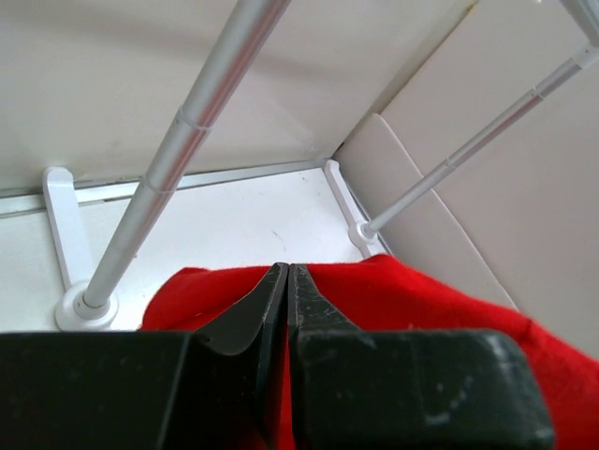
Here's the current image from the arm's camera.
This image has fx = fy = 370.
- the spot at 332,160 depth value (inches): 32.9
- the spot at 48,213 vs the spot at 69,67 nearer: spot at 69,67
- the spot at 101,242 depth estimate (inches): 18.4
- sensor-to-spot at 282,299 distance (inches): 4.8
